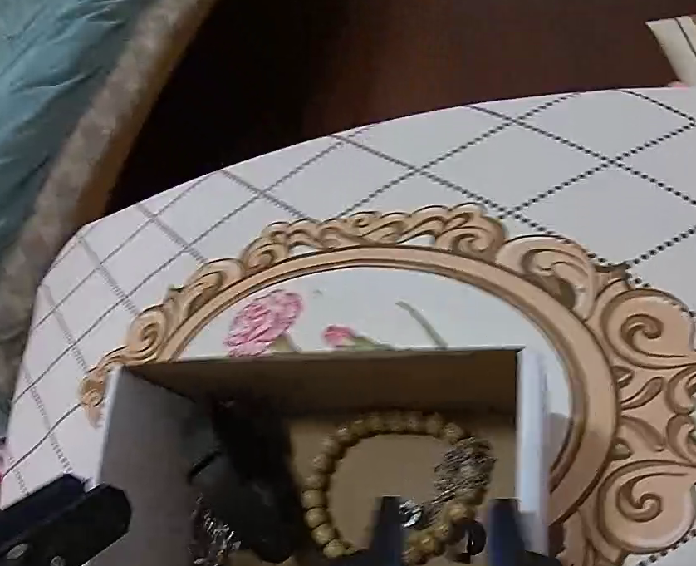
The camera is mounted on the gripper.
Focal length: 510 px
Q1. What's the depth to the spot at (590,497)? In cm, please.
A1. about 16.9 cm

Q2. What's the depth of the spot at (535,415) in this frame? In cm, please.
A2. about 12.8 cm

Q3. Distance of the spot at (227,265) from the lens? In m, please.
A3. about 0.317 m

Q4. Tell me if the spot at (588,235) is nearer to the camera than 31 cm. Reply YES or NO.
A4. YES

